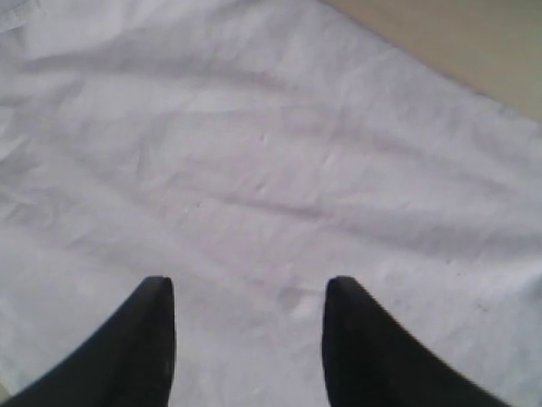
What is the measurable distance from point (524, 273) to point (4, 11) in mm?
326

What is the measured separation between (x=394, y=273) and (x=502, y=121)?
0.313 ft

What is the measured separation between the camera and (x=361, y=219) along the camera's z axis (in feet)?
0.911

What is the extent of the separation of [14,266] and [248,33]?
0.186m

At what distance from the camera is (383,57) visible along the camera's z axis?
0.290 m

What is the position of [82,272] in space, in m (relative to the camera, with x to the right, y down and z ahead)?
(-0.103, 0.037, 0.295)

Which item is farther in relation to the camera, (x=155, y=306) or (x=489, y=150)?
(x=489, y=150)

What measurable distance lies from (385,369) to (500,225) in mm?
205

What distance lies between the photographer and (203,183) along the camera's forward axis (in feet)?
0.967

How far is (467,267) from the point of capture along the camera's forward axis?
26.4 centimetres

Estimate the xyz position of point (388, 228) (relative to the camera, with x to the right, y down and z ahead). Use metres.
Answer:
(0.059, 0.012, 0.273)

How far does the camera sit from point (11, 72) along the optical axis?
31.8 cm

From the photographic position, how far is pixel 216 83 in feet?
0.991

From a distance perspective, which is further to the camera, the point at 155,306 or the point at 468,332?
the point at 468,332

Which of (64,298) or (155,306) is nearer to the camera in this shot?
(155,306)

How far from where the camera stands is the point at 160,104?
30.5 cm

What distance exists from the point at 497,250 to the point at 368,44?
12.5 cm

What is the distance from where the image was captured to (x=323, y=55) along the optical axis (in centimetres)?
29.5

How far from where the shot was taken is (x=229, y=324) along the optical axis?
0.280 meters

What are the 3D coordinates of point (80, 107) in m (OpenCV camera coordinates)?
(-0.113, -0.057, 0.310)

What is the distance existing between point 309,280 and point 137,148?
4.76 inches
